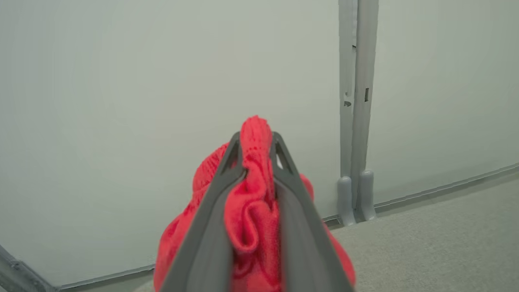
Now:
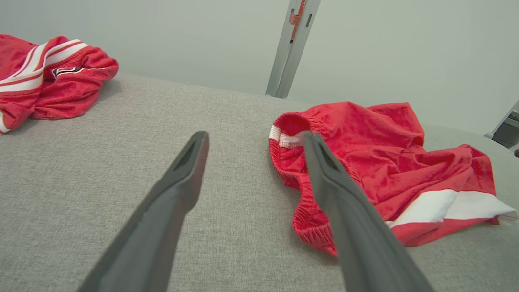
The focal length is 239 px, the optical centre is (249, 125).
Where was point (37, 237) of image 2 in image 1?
out of view
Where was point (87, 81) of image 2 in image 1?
out of view
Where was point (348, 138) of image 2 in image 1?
out of view
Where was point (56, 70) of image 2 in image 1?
out of view
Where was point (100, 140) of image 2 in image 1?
out of view
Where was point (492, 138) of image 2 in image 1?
out of view
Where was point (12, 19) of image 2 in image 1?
[88, 206]
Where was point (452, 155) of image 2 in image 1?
out of view
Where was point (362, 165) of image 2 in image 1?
out of view
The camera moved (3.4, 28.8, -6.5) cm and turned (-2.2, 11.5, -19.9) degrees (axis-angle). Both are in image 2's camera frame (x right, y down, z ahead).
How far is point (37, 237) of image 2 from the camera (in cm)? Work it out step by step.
In image 1: out of view, so can't triangulate
Depth by eye ≈ 16.9 cm
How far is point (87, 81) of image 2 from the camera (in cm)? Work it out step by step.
In image 1: out of view, so can't triangulate
Depth by eye ≈ 30.2 cm
